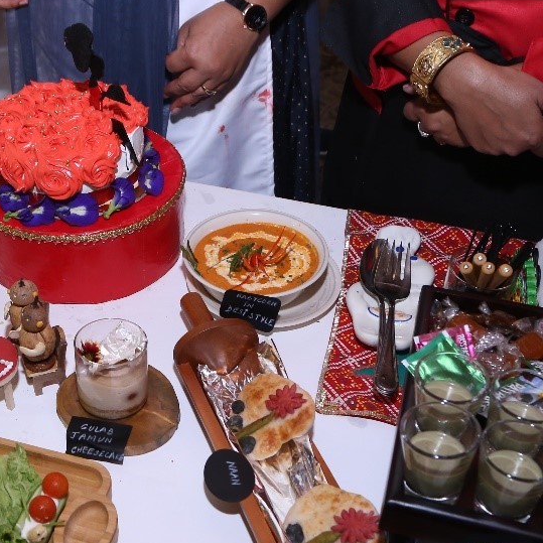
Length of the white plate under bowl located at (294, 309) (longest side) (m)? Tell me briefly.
Around 0.18 meters, longest side.

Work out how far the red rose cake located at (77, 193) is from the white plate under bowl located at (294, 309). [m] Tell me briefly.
Around 0.30 meters.

